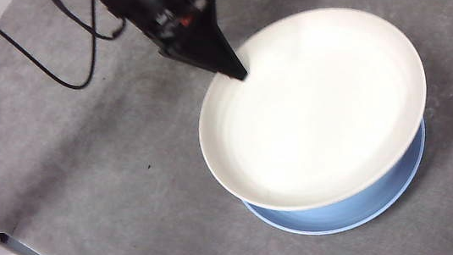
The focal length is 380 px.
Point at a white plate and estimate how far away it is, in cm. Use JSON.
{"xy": [317, 106], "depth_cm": 37.0}
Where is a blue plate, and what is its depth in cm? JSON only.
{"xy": [325, 220], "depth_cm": 36.6}
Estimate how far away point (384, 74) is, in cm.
34.1
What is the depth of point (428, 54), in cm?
40.2
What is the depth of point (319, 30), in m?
0.368
